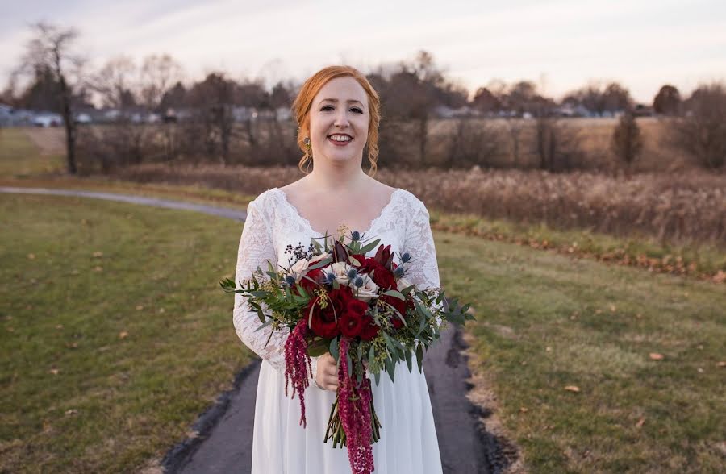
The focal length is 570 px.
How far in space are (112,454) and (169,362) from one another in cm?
202

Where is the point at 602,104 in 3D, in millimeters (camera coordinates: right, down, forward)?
(17980, -9942, 42844)

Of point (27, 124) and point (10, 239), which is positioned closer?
point (10, 239)

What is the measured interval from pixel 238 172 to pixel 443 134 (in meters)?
16.4

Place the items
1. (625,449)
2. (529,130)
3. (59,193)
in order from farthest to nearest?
(529,130) > (59,193) > (625,449)

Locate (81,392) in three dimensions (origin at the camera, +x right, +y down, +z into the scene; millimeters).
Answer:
(-2930, 1619, 5961)

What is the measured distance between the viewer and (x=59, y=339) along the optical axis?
7598mm

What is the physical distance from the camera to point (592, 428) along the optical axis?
16.1 ft

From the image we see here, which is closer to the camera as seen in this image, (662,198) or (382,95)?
(662,198)

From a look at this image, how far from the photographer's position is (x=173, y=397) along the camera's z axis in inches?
222

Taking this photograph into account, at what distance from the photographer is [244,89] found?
41281mm

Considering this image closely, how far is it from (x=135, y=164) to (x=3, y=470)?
35.5 meters

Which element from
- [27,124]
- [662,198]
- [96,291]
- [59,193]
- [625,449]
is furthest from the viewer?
[27,124]

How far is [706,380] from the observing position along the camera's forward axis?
5.75 meters

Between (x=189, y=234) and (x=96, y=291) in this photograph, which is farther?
(x=189, y=234)

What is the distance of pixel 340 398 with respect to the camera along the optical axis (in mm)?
2131

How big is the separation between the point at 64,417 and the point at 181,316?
124 inches

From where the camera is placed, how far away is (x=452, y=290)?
9.15 m

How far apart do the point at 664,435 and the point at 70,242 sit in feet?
46.2

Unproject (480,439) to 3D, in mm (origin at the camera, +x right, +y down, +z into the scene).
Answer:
(979, 1692, 4770)

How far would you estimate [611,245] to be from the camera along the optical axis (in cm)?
1156

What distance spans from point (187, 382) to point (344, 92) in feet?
14.1

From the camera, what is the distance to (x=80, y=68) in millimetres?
38375
